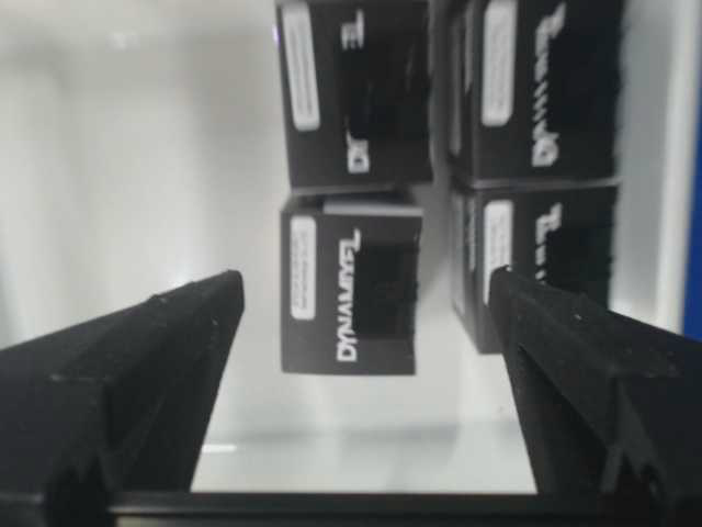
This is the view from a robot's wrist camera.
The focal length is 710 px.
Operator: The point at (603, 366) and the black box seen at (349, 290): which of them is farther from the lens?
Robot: The black box seen at (349, 290), it's more distant.
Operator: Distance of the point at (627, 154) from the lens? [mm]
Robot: 275mm, roughly.
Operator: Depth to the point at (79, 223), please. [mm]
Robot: 287mm.
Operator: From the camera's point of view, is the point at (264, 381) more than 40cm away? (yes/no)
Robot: No
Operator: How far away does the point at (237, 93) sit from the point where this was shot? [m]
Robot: It's 0.272m away.
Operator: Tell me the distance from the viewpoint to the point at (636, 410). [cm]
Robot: The camera is 8.9cm from the point at (636, 410).
